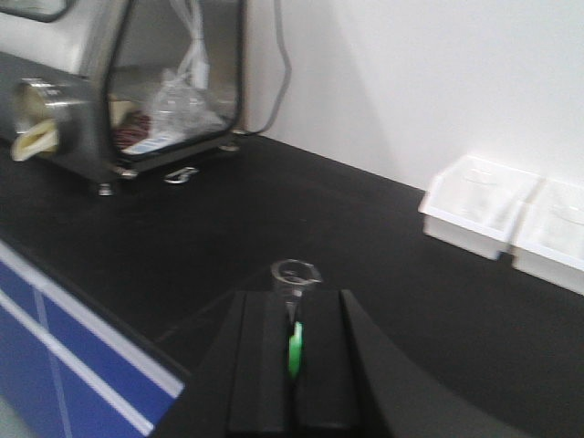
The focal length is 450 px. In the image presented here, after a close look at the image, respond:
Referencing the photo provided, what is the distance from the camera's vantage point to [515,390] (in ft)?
1.81

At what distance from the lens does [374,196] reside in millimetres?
1013

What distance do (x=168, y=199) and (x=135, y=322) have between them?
1.168 feet

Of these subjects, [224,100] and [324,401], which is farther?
[224,100]

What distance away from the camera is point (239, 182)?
3.337ft

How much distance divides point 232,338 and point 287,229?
74.8 centimetres

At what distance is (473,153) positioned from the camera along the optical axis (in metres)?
0.99

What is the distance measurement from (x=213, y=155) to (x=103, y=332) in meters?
0.56

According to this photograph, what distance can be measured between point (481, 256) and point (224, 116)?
670 millimetres

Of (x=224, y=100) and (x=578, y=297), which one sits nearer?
(x=578, y=297)

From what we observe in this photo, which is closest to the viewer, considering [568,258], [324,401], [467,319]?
[324,401]

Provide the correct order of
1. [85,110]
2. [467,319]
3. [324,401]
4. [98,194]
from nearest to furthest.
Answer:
[324,401] < [467,319] < [85,110] < [98,194]

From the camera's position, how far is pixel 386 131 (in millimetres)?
1089

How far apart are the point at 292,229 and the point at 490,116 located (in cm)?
48.0

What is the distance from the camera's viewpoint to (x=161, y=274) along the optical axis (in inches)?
27.02

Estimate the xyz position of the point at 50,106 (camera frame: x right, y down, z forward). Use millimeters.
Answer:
(-433, -175, 816)

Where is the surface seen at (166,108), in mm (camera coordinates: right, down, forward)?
(-278, -213, 1006)

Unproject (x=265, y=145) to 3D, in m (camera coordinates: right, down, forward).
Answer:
(-0.071, -0.161, 1.247)

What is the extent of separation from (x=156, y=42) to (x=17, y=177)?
15.57 inches

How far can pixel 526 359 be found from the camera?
1.963 ft

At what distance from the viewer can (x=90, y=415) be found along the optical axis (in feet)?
2.79

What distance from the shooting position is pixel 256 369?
0.09 meters

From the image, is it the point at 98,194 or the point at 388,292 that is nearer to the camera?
the point at 388,292
